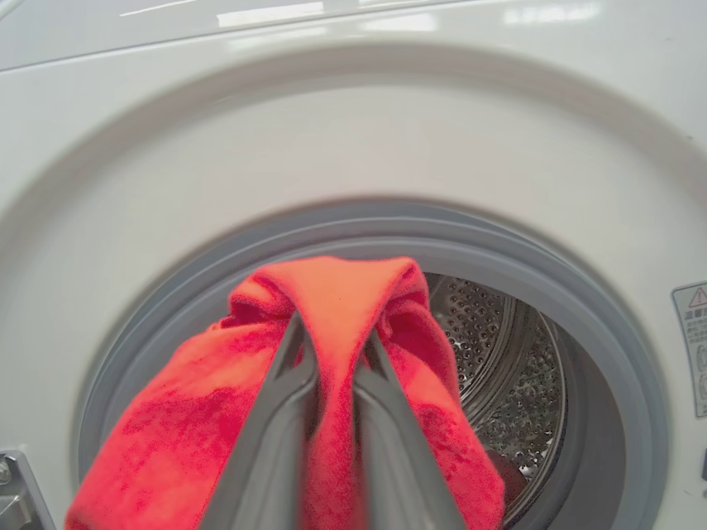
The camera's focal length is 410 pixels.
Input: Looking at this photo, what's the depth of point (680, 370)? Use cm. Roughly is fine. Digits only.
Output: 20
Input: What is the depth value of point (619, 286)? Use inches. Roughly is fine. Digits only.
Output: 7
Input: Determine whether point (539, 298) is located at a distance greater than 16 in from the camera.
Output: No
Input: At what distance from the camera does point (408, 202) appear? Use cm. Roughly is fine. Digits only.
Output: 17
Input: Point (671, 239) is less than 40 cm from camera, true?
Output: Yes
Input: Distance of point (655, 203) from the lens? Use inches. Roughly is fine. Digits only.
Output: 7
